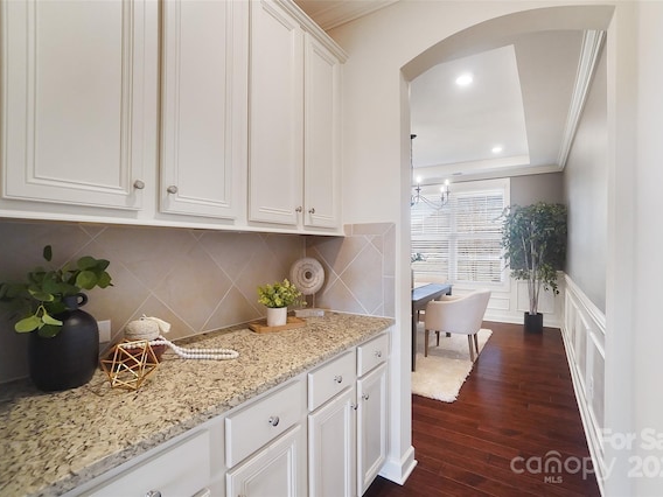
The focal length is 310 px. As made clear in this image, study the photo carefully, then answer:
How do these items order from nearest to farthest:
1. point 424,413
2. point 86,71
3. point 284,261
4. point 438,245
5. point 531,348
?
point 86,71, point 284,261, point 424,413, point 531,348, point 438,245

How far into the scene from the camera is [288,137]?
60.8 inches

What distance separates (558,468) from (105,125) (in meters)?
2.75

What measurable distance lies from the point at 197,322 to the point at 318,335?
0.57 m

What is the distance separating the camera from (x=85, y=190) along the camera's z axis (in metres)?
0.89

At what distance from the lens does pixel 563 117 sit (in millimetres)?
3094

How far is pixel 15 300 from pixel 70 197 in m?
0.35

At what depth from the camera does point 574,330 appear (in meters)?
3.11

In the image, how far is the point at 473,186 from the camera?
18.2 ft

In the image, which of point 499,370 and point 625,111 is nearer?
point 625,111

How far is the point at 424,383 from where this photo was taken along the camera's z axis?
2.88m

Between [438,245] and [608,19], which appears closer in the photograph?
[608,19]

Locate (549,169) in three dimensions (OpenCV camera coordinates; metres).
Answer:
(3.45, -1.25, 4.84)

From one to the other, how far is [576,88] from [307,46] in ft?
7.61

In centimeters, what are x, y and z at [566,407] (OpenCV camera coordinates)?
(188, 127, 243)

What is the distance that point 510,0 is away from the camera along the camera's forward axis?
1.46 meters

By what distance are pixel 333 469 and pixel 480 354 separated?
2986 mm

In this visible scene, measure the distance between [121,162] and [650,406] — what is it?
6.47ft

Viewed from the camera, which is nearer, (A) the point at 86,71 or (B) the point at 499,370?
(A) the point at 86,71

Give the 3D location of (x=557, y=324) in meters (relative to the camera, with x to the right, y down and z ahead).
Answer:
(3.54, 1.20, 4.78)

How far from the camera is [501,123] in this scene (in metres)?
3.56

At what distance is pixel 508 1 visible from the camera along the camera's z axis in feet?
4.81

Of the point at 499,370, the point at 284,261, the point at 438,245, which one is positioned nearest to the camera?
the point at 284,261
